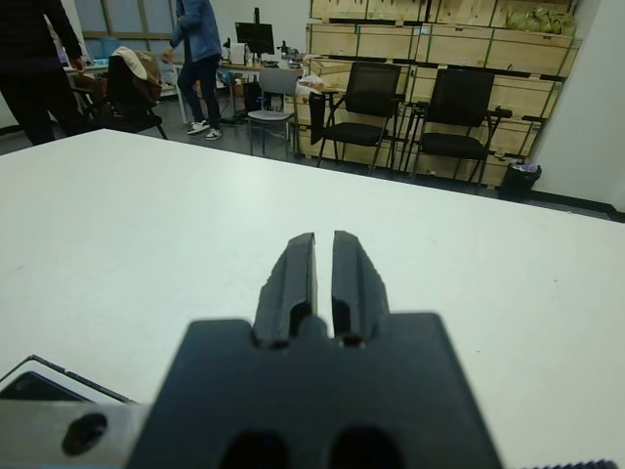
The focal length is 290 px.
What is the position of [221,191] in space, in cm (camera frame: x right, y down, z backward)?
(-17.8, -10.6, -51.1)

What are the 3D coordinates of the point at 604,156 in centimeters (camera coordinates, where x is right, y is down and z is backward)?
(203.0, -67.8, -203.5)

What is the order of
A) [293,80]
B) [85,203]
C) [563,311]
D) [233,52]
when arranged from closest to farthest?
[563,311] → [85,203] → [293,80] → [233,52]

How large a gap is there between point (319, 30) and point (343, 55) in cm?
31.5

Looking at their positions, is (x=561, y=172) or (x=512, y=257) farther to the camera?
(x=561, y=172)

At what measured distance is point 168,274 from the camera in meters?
0.325

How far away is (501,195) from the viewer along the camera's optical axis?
2.408m

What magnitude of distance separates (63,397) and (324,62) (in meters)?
3.230

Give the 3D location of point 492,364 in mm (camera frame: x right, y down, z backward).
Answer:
(147, 98, -249)

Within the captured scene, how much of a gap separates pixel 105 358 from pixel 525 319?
1.279 feet

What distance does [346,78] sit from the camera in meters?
2.744

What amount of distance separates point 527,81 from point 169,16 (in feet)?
15.741

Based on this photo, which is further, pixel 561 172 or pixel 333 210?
pixel 561 172

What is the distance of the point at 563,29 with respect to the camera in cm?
192.2

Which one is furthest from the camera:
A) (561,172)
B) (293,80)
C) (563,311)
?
(293,80)

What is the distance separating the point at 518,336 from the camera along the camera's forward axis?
0.276m

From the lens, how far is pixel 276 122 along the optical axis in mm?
2500

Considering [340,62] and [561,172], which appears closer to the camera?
[561,172]

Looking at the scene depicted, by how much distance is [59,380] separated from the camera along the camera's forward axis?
7.73 inches

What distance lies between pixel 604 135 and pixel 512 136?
1.881 feet

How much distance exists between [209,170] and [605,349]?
0.643m

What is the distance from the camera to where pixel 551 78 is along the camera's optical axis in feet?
6.600

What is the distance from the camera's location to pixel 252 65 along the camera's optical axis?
131.43 inches
